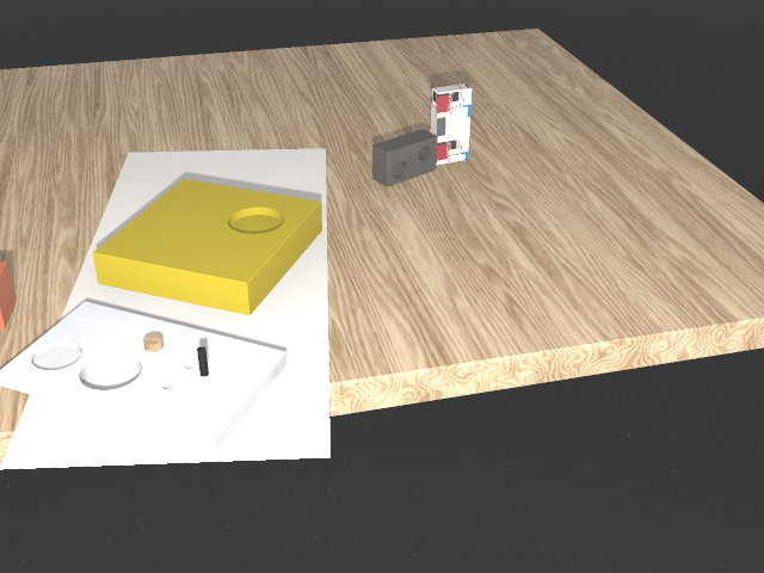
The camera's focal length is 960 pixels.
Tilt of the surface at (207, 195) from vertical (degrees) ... 90°
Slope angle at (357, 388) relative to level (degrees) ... 88°
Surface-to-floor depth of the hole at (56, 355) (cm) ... 0.5 centimetres
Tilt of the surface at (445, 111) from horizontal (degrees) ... 90°
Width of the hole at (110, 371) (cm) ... 4.1 centimetres
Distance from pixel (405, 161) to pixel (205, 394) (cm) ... 37.2 centimetres
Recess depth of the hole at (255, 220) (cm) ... 0.7 centimetres
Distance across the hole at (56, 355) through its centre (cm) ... 3.4 centimetres
